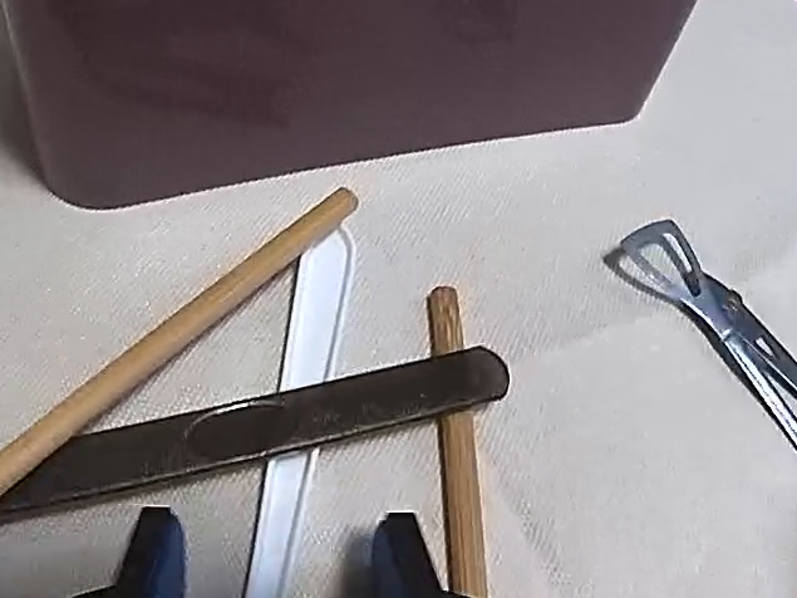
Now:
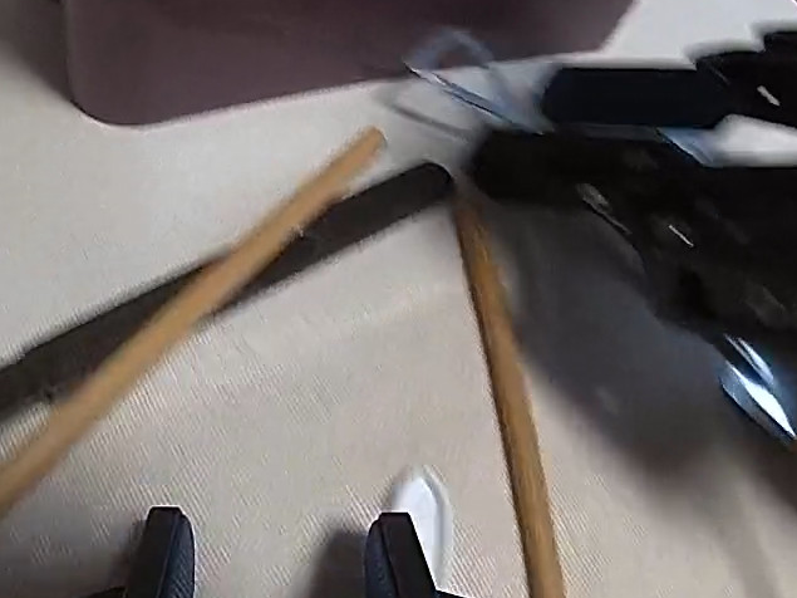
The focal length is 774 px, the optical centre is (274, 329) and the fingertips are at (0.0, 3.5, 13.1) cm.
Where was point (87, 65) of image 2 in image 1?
[50, 147]
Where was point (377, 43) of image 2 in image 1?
[363, 116]
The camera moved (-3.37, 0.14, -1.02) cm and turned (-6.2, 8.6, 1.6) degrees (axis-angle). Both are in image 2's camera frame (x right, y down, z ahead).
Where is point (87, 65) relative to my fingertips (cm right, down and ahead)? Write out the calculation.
Same point in image 1: (50, 147)
Lens distortion: noticeable, but triangulation still works here
With the camera's turn undone = (50, 147) rotated by (6.2, -8.6, -1.6) degrees = (-100, 51)
Shift in x = -100 - 87 = -187 px
Pixels from centre = -100 - 274 = -374 px
Depth = (focal length * move right - pixels from centre * move ahead) / shift = (774 * (-3.37) - (-374) * (-1.02)) / (-187) = (-2608.38 - 381.48) / (-187) = -2989.86 / (-187) = 16.0 cm
Right of the camera ≈ -4.1 cm
Down from the camera ≈ -5.8 cm
Offset = (right, down, depth) - fingertips = (-4.1, -5.8, 16.0) - (0.0, 3.5, 13.1) = (-4.1, -9.3, 2.9) cm
Between the fingers? no
